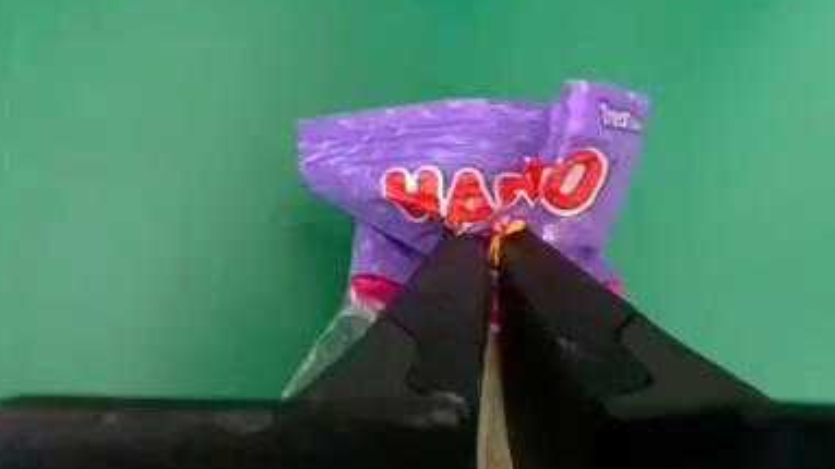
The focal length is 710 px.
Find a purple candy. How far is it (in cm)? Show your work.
Location: (452, 162)
Endpoints: (308, 184), (626, 181)
Apparent size = √((626 − 308)² + (184 − 181)²) = 318 px
True size ≈ 5.1 cm
Distance from the camera = focal length × true size ÷ apparent size = 710 × 5.1 ÷ 318 = 11.4 cm
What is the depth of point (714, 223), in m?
0.16
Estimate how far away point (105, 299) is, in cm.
12.6
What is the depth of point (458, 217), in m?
0.10
